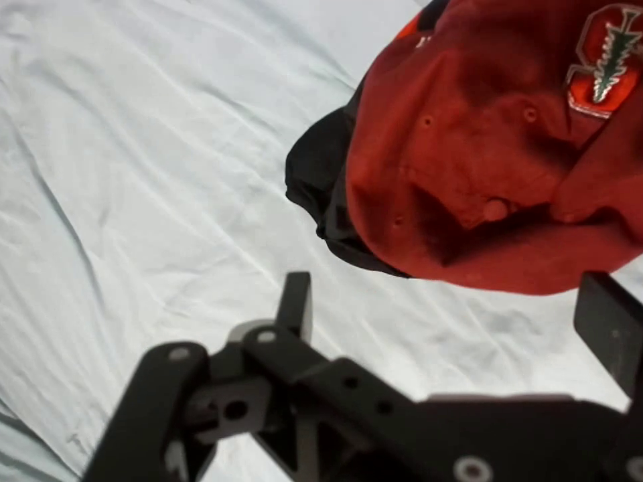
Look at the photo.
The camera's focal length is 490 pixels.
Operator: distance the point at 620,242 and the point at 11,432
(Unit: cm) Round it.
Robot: approx. 144 centimetres
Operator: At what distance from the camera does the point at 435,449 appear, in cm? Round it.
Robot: approx. 7 centimetres
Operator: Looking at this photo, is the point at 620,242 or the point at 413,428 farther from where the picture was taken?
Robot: the point at 620,242
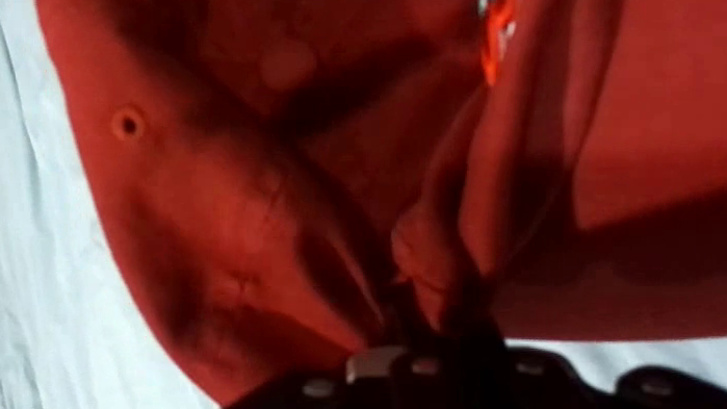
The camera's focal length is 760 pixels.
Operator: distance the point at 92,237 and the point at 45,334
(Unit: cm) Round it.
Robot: approx. 30 centimetres
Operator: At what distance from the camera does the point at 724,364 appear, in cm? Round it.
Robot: approx. 30 centimetres
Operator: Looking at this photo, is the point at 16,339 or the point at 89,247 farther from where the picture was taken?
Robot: the point at 16,339
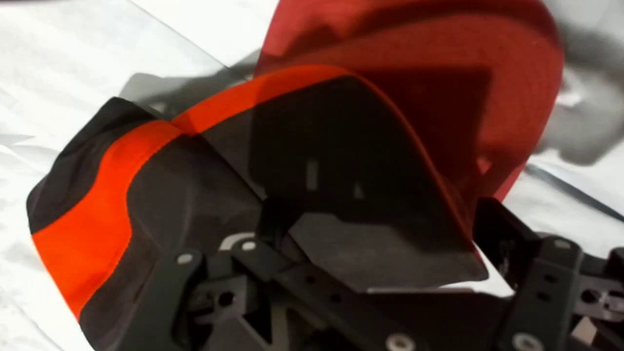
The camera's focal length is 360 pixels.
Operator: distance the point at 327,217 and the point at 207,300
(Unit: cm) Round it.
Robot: approx. 6 centimetres
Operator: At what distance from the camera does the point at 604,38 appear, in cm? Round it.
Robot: approx. 15 centimetres
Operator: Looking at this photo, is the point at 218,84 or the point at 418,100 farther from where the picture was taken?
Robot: the point at 218,84
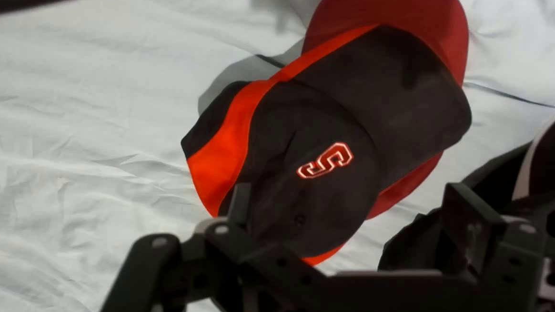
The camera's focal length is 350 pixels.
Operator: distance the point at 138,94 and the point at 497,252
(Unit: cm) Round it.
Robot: approx. 40 centimetres
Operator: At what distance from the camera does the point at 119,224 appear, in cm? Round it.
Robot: approx. 51 centimetres
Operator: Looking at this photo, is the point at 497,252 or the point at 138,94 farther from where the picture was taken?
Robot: the point at 138,94
